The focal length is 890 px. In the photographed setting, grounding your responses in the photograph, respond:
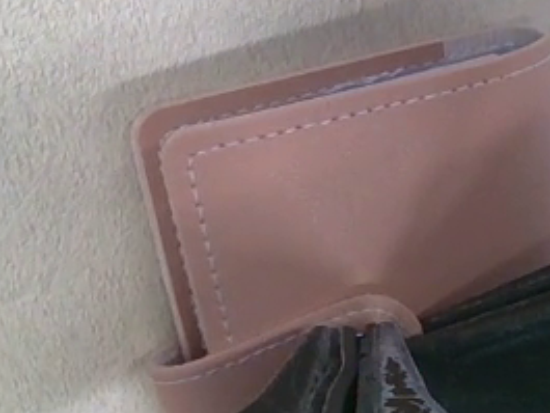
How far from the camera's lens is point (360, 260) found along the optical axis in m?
0.16

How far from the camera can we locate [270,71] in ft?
0.51

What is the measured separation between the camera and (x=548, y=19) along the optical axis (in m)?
0.17

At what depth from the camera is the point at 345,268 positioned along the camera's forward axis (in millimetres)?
164

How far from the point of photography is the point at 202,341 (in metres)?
0.16

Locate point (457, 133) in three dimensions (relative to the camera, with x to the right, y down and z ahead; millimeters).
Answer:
(34, -13, 162)

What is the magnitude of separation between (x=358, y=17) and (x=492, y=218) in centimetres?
4.7

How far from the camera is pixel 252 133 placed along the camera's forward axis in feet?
0.49

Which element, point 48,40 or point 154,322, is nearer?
point 48,40

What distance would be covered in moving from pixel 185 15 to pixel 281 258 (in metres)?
0.04

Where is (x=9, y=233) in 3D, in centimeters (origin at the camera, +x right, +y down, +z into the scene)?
(-4.1, 0.4, 14.8)

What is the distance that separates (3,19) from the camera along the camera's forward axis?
5.44 inches

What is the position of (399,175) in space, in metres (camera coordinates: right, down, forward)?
(0.023, -0.006, 0.161)

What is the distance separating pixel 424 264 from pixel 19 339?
0.237 feet

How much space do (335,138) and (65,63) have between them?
0.04 m

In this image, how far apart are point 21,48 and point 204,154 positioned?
32 millimetres

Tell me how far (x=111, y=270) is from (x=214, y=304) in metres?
0.02

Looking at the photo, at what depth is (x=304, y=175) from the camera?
15.6 cm

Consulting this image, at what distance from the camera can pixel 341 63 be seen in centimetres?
15.7
